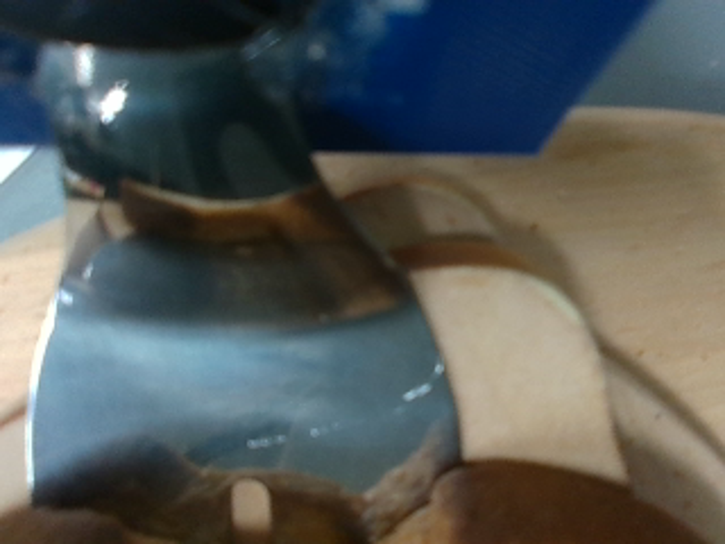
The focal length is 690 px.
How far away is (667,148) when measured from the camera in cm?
9.6

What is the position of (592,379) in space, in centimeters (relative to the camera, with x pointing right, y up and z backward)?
(2.2, -1.1, -6.8)

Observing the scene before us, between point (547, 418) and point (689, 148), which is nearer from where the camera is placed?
point (547, 418)

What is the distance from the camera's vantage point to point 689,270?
0.325ft

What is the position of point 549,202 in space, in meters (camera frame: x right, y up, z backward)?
(0.024, 0.009, -0.096)

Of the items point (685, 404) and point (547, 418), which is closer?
point (547, 418)

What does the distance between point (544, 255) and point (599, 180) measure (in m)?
0.013

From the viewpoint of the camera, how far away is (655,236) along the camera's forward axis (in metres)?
0.098

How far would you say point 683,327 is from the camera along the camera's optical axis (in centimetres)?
10.1

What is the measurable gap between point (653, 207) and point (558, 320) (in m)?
0.038

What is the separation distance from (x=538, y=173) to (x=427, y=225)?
0.066ft

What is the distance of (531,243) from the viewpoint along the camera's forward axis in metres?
0.097

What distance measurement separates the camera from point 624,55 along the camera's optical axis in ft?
0.358

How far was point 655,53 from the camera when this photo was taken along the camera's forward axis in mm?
109

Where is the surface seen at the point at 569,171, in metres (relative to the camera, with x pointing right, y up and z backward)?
(0.027, 0.013, -0.095)

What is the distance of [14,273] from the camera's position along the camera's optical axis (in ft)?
0.306

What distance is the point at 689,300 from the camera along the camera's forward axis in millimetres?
100

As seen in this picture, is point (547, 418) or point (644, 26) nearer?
point (547, 418)
